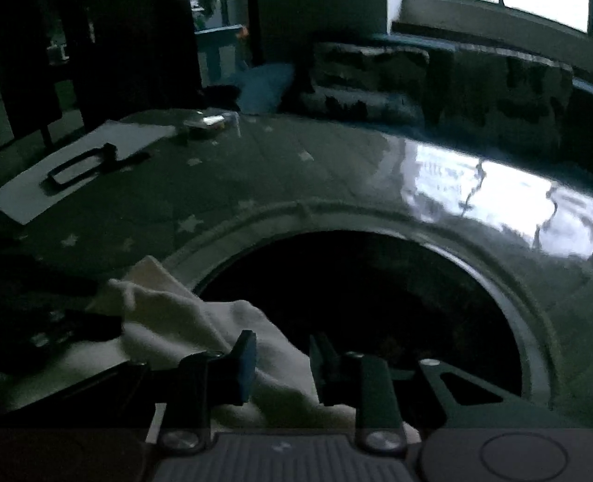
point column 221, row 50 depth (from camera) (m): 3.0
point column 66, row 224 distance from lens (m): 0.3
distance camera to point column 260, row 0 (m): 1.7
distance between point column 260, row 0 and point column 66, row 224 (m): 2.0
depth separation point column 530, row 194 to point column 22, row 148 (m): 2.4
